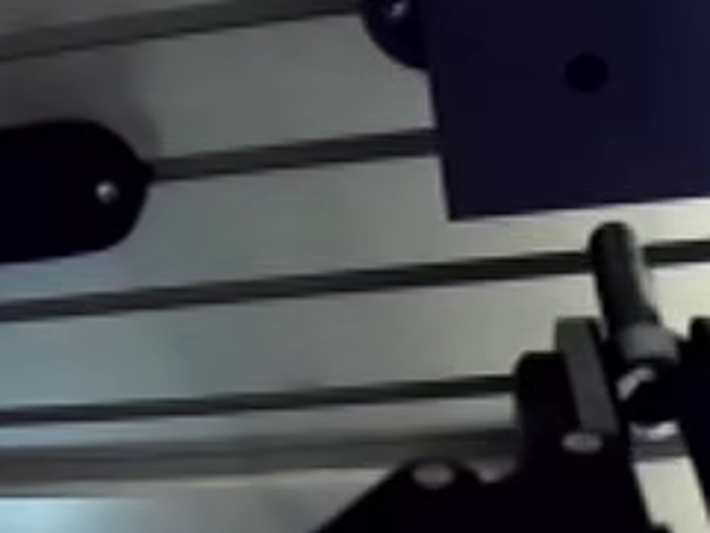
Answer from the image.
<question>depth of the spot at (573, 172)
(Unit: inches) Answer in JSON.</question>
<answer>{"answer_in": 10.8}</answer>
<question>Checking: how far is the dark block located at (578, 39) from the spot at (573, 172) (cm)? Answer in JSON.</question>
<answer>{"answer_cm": 3.5}</answer>
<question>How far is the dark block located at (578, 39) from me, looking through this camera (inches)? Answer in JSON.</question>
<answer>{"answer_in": 10.0}</answer>
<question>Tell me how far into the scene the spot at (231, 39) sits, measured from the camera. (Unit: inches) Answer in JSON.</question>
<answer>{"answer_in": 13.3}</answer>
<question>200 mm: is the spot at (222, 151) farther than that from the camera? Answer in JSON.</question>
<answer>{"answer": true}</answer>
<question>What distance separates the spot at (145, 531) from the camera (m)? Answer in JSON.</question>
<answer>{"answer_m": 0.449}</answer>
